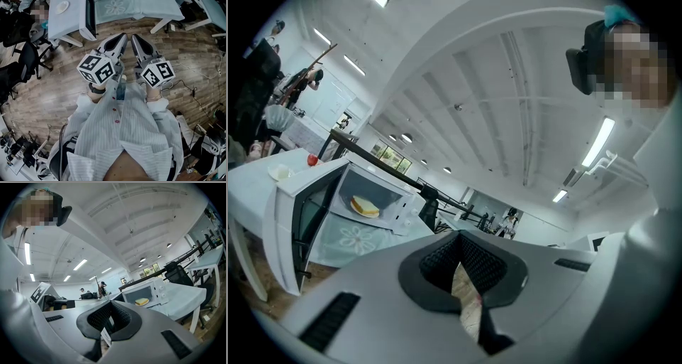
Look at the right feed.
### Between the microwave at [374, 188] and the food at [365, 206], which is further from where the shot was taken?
microwave

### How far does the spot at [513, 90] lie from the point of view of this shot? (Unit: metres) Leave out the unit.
1.69

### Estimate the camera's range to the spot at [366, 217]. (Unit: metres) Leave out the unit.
0.41

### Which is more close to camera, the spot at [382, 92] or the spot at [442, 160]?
spot at [382, 92]

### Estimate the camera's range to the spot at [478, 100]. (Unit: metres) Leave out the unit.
2.32

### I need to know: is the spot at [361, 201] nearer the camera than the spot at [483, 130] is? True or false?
True.

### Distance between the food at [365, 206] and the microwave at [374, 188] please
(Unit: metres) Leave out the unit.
0.19

